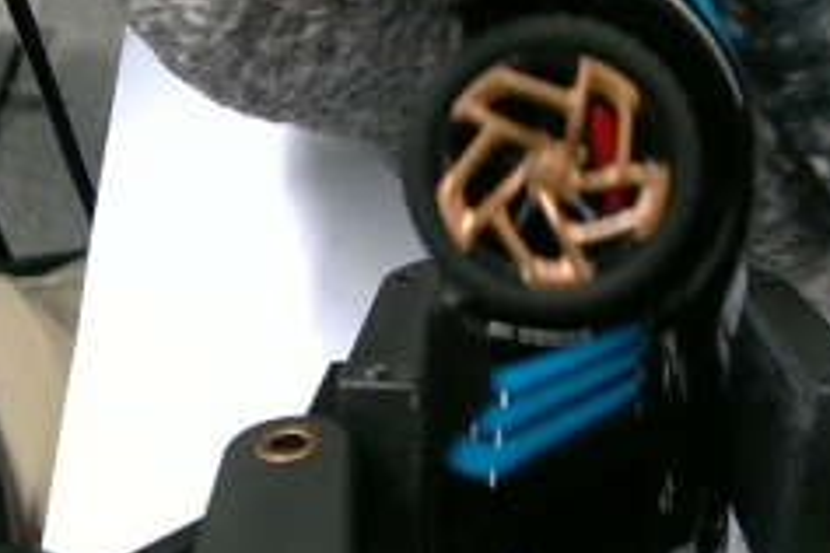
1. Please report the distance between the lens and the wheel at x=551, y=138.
It's 6.9 cm away.
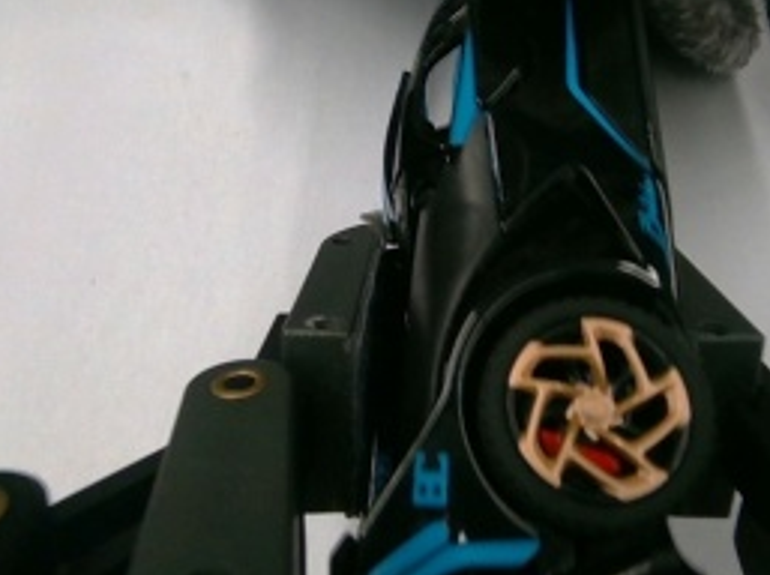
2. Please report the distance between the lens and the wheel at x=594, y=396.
It's 5.7 cm away.
